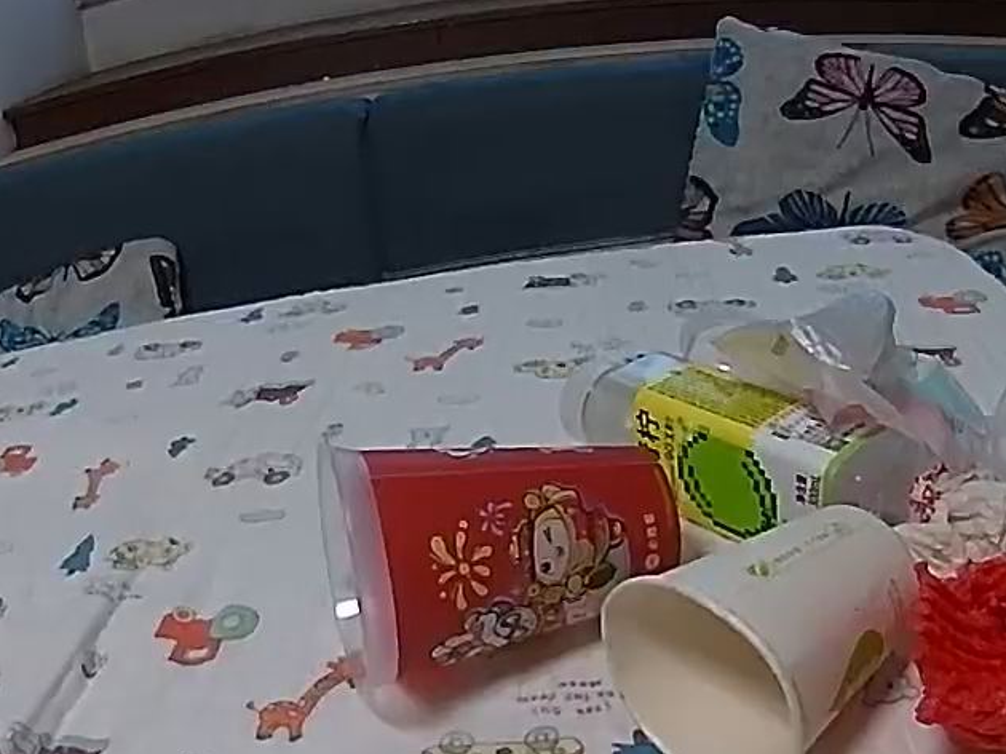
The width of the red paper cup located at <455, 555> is 6.3 centimeters.
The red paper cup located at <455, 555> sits 29.8 centimeters from the camera.
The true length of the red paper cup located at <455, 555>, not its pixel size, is 11.7 centimeters.
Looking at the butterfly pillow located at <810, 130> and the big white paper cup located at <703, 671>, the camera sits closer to the big white paper cup.
